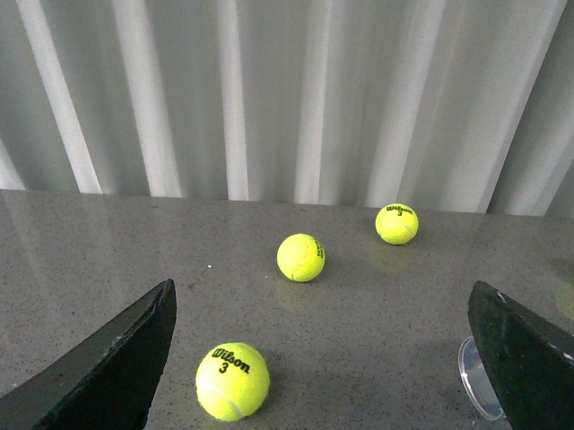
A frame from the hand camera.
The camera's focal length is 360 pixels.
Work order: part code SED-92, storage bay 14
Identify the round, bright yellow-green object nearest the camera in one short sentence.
It is a tennis ball.

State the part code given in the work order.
SED-92

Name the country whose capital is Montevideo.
Montevideo is the capital of Uruguay.

What's the range from the camera to the Wilson ball at 231,381?
312 mm.

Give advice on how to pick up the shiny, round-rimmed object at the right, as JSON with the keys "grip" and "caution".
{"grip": "close the fingers gently on the rim", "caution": "the smooth surface may slip, so lift slowly"}

How far from the camera would you say the surface at 492,222 is?
694 mm.

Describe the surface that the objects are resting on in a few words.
A dark grey, speckled flat surface

